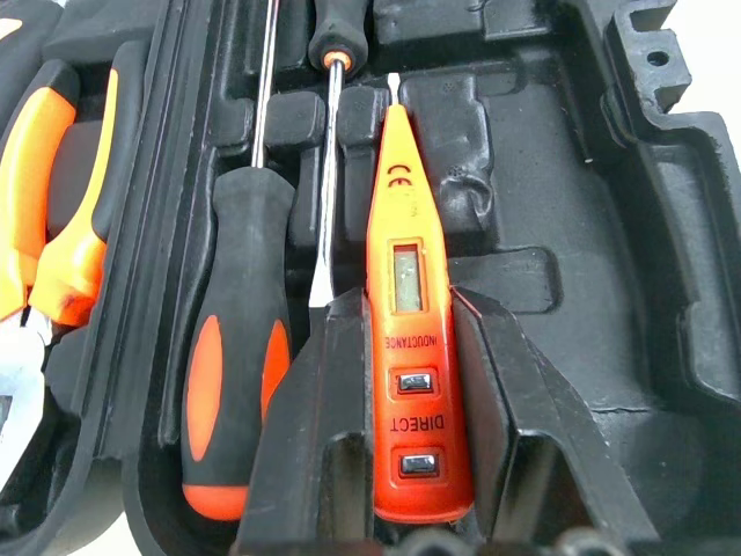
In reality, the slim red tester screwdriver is 1.6 centimeters wide.
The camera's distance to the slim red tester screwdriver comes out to 8.9 centimeters.
